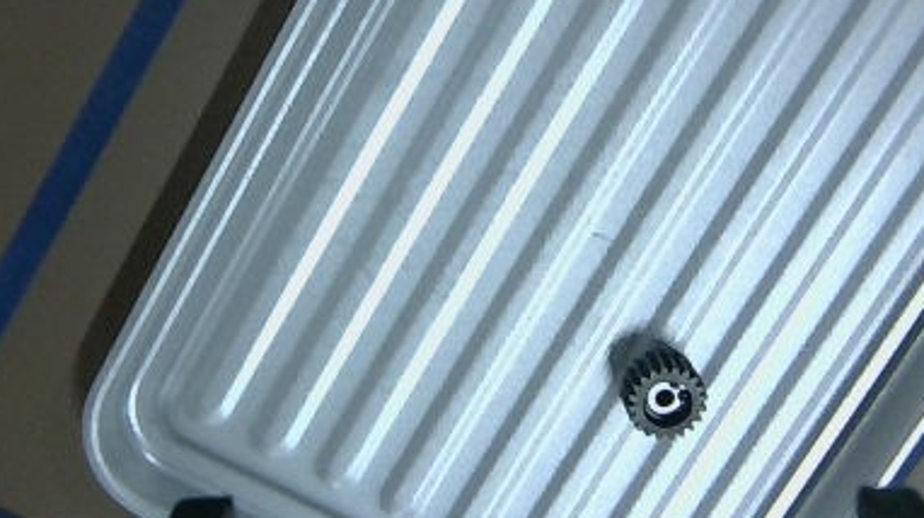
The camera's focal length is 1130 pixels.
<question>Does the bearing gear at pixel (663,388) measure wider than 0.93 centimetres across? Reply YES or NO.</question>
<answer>YES.</answer>
